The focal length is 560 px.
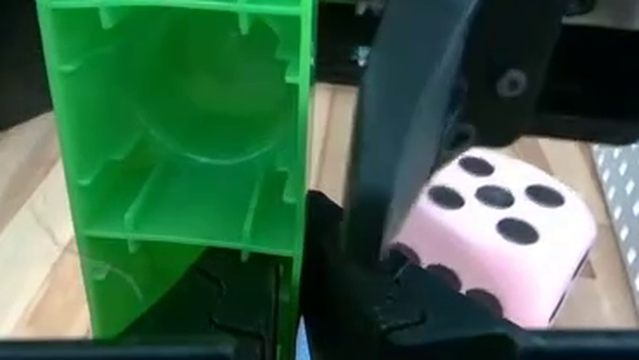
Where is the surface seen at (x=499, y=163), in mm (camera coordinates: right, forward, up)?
(87, 293, 9)

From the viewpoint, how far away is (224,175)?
0.09m

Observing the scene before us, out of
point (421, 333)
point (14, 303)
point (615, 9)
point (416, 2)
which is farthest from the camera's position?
point (14, 303)

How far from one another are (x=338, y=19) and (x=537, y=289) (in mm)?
164

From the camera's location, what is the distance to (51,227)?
1.095 feet

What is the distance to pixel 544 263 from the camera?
24.5 cm

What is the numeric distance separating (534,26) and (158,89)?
6.9 centimetres

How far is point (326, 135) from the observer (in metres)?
0.44

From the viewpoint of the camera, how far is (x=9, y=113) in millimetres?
99

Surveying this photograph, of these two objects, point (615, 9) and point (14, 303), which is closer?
point (615, 9)

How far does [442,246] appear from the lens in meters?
0.26

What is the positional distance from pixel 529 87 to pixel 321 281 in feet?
0.20

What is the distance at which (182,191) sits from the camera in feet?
0.28

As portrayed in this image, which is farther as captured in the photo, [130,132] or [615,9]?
[615,9]

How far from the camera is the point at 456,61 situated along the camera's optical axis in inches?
3.37

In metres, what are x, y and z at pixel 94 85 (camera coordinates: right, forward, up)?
(-0.032, 0.075, 0.013)

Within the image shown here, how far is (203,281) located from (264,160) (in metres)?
0.03

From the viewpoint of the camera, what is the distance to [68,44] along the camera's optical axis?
0.07 meters

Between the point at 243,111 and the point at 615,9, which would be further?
the point at 615,9

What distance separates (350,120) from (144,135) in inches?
15.21

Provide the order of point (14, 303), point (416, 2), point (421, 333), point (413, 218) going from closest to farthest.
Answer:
point (421, 333) < point (416, 2) < point (413, 218) < point (14, 303)

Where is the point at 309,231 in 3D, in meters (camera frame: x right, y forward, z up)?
(-0.002, 0.091, -0.008)
